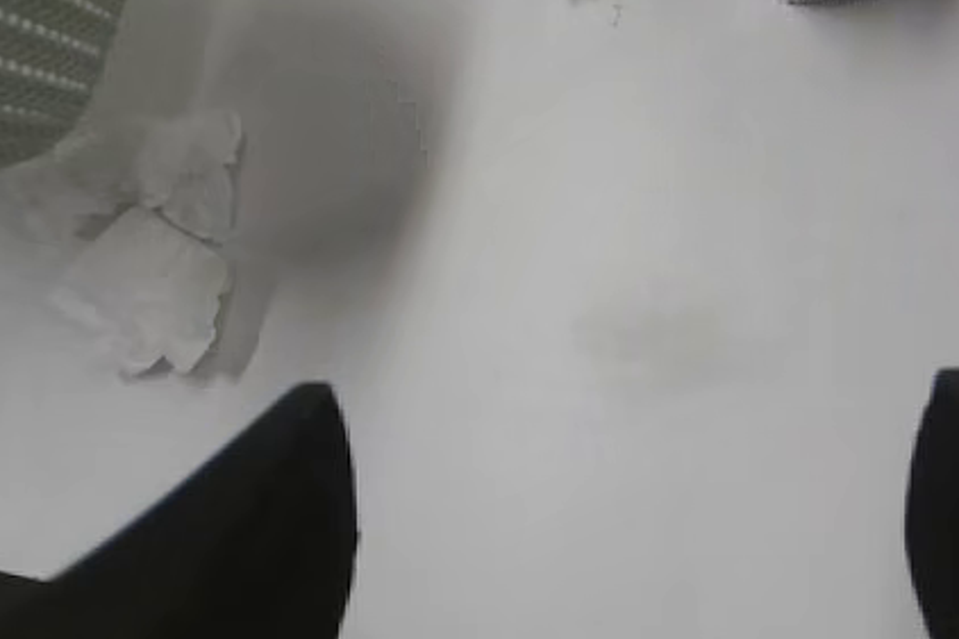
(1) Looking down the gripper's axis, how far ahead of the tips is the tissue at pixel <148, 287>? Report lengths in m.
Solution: Still 0.249 m.
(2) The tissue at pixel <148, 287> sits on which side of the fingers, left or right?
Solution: Left for the tissue at pixel <148, 287>.
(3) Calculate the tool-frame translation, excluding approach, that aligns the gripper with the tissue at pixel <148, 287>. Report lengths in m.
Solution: Go 0.163 m to the left and 0.103 m down.
